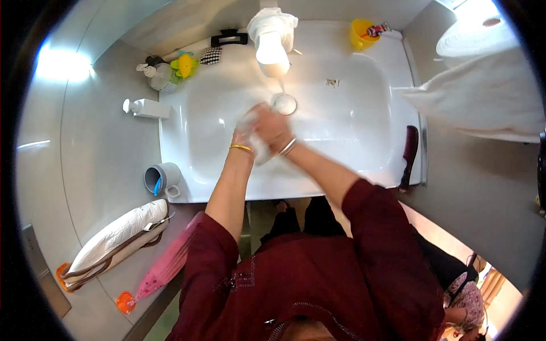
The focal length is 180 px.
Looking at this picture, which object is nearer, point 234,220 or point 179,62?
point 234,220

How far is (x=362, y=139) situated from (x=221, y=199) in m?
0.41

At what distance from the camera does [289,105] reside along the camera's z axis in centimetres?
54.4

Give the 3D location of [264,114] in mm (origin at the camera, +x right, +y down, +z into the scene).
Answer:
(-39, -120, 348)

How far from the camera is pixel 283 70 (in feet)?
0.78

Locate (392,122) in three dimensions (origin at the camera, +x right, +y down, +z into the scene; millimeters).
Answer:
(316, -144, 423)

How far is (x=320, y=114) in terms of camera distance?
22.07 inches

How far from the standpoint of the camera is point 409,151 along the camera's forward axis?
409 mm

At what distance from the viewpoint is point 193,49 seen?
15.87 inches

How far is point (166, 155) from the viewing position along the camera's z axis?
46.2 cm

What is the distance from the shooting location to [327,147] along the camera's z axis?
0.53m

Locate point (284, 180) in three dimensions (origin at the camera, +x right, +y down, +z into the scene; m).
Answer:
(0.002, 0.020, 0.433)

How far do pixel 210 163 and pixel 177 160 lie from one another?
0.362 ft

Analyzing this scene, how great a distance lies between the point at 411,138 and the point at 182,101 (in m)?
0.70

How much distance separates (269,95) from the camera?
0.56 m

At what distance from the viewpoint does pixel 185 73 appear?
396 millimetres

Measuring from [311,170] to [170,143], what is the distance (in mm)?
430

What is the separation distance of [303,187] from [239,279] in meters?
0.26

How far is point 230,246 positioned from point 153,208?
9.12 inches
